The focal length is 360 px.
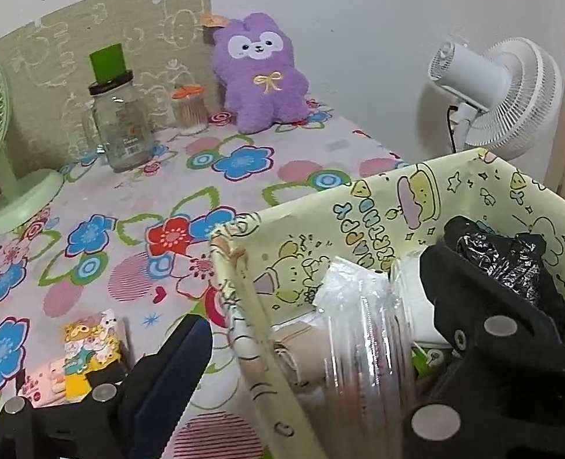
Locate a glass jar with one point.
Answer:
(118, 128)

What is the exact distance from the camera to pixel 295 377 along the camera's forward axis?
0.548 ft

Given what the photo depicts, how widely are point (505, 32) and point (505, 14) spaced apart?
0.180 ft

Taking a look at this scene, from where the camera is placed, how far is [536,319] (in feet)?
0.20

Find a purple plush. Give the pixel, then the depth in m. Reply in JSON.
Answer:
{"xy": [261, 76], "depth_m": 0.515}

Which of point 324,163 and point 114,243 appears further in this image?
point 324,163

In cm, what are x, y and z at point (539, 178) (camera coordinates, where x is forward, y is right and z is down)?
(103.9, 91.6, -18.2)

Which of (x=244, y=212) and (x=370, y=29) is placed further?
(x=370, y=29)

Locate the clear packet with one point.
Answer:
(369, 367)

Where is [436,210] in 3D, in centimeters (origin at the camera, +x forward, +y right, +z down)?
(22.6, 10.3, -1.3)

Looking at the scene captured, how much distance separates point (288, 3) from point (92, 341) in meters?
0.62

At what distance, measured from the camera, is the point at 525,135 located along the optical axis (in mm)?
544

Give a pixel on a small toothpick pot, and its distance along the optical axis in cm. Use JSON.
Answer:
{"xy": [188, 108], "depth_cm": 55.3}

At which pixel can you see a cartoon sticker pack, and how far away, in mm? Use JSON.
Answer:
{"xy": [92, 349], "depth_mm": 227}

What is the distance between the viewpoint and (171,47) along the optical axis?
56.0 centimetres

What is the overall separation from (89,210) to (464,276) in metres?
0.47

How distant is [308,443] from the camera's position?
0.10 metres

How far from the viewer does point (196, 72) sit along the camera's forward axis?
60.0 centimetres

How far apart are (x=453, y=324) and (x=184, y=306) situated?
243 millimetres

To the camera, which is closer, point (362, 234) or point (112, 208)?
point (362, 234)

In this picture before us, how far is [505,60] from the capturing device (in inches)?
22.79

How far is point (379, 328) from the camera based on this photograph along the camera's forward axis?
17.3 centimetres
